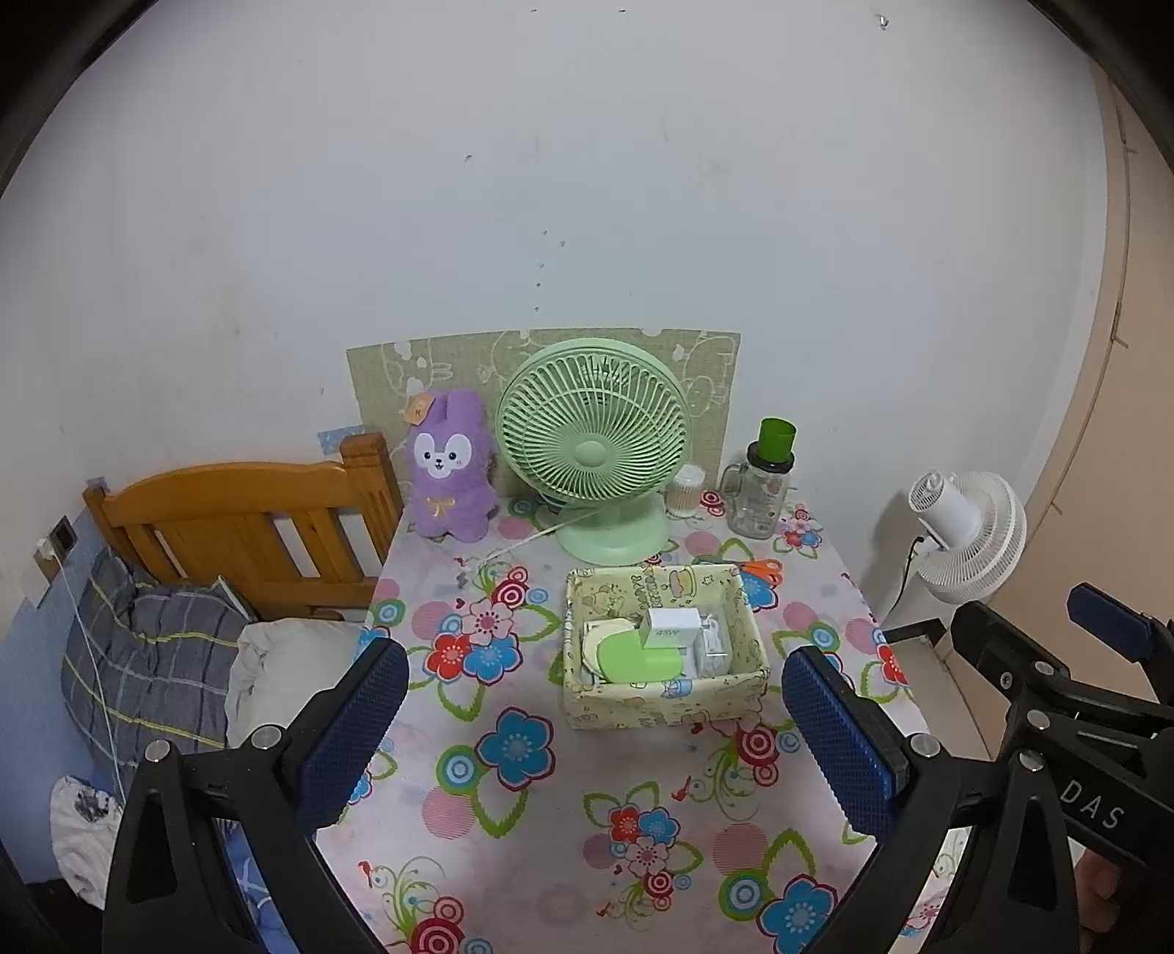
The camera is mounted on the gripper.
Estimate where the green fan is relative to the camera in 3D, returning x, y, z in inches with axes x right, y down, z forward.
(0.0, -3.7, 17.4)
